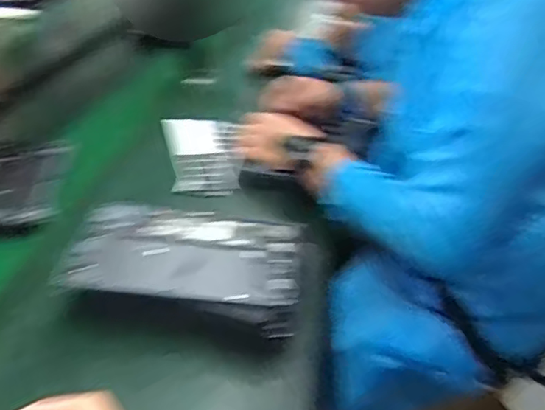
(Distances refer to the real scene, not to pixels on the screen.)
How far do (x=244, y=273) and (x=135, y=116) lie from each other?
0.549 meters

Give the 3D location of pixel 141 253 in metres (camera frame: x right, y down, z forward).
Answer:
(-0.161, 0.059, 0.705)

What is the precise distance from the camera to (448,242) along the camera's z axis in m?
0.749

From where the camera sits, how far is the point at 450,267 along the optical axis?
2.645 feet

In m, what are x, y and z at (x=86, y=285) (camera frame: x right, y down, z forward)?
(-0.211, 0.091, 0.649)

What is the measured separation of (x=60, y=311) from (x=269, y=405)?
255mm

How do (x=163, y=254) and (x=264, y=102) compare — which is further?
(x=264, y=102)

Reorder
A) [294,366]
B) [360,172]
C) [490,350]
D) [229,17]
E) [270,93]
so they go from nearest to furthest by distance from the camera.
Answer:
[294,366], [360,172], [490,350], [270,93], [229,17]

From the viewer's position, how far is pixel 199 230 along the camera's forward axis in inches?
29.37

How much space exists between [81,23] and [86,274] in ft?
4.326

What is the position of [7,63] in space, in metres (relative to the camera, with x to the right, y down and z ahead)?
(-0.747, -0.400, 1.615)

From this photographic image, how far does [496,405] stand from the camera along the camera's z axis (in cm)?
108.8

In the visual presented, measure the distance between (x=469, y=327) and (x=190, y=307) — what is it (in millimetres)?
476

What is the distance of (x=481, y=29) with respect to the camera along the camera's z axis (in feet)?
2.479

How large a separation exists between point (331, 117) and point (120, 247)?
585mm

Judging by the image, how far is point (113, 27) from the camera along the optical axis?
1727 millimetres

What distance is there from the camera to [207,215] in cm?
77.4

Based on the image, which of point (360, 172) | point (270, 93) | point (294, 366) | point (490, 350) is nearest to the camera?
point (294, 366)

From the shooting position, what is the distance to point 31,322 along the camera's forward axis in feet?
2.093

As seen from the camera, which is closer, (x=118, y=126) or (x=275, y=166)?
(x=275, y=166)

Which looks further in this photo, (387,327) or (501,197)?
(387,327)

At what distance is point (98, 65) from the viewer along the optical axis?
1.290 metres

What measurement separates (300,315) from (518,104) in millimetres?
371
